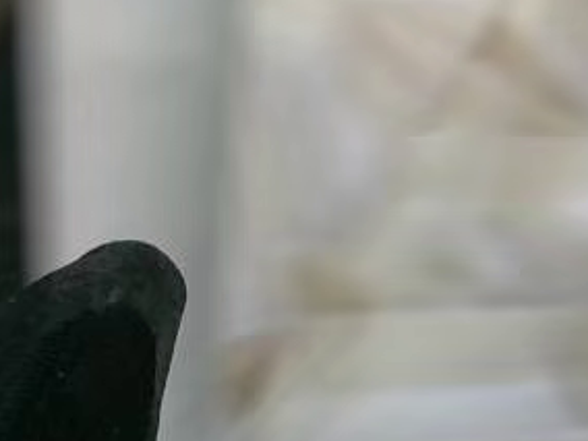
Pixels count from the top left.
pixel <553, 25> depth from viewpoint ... 46.2 cm
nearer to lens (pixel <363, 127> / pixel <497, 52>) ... pixel <363, 127>
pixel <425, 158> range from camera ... 33.3 cm
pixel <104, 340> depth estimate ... 8.1 cm
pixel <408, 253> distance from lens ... 30.0 cm
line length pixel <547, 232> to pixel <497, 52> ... 13.3 cm
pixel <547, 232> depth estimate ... 32.5 cm
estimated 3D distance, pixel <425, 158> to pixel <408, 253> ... 5.0 cm
